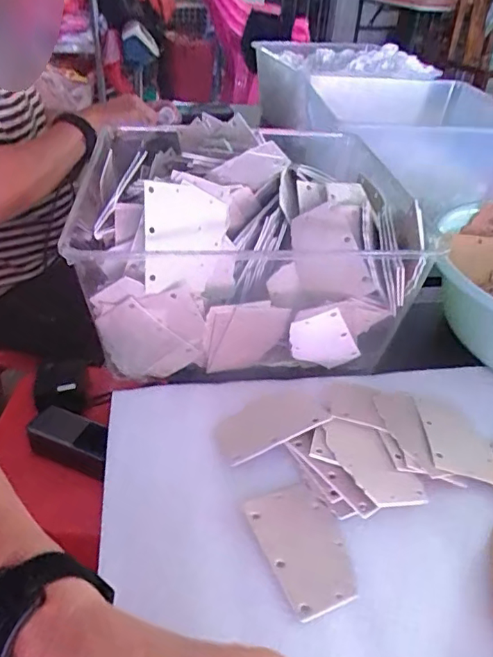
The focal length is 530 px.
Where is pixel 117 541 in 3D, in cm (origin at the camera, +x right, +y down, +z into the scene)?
(-8.8, 14.6, 36.0)

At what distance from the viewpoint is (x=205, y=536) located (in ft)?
1.182

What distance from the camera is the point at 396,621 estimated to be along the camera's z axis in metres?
0.314

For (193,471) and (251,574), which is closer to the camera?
(251,574)

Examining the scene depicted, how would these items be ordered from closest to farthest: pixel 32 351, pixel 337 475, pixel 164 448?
pixel 337 475 → pixel 164 448 → pixel 32 351

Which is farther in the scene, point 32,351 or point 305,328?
point 32,351

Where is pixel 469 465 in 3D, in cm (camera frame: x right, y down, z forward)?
(16.9, 10.4, 39.9)

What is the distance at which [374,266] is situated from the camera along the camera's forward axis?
1.405 ft

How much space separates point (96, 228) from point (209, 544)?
0.281 m

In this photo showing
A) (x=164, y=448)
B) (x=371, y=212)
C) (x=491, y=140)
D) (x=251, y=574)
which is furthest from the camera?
(x=491, y=140)

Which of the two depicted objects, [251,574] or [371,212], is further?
[371,212]

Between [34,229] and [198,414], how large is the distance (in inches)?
24.05

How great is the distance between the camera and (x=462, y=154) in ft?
2.420

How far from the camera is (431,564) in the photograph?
0.341m

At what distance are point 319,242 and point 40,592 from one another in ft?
1.108

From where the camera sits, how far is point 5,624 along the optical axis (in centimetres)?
22.0

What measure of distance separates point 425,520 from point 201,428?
0.182 metres

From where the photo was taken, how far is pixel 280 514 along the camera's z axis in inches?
14.45

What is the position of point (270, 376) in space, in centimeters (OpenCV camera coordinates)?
(2.2, 4.5, 48.9)

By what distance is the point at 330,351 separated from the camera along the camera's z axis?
0.477 meters

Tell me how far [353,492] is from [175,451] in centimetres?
14.2

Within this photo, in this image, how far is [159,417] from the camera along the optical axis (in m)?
0.442

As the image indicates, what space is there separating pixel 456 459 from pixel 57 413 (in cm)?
56.0
